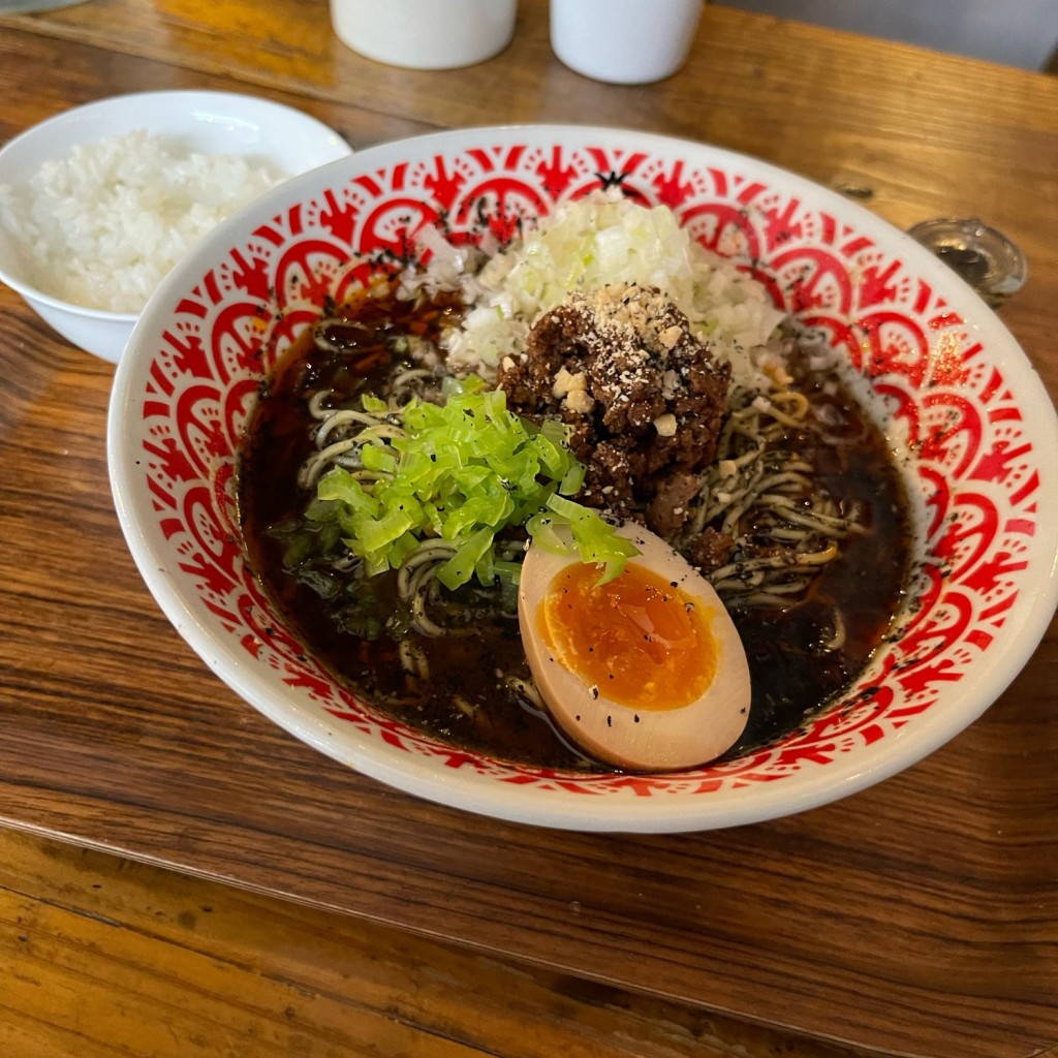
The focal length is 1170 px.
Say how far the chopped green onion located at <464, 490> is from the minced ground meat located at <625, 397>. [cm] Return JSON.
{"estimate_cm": 4.0}
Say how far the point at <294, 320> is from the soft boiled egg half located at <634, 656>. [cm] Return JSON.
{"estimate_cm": 12.2}
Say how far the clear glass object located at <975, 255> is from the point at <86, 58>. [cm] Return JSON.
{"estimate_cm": 28.1}
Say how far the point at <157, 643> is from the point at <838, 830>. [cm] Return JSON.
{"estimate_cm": 14.7}
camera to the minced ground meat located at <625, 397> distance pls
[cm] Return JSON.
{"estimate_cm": 25.0}
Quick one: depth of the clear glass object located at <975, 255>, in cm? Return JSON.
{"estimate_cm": 31.4}
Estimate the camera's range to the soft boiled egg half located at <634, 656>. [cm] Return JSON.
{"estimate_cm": 24.0}
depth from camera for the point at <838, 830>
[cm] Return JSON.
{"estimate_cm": 23.4}
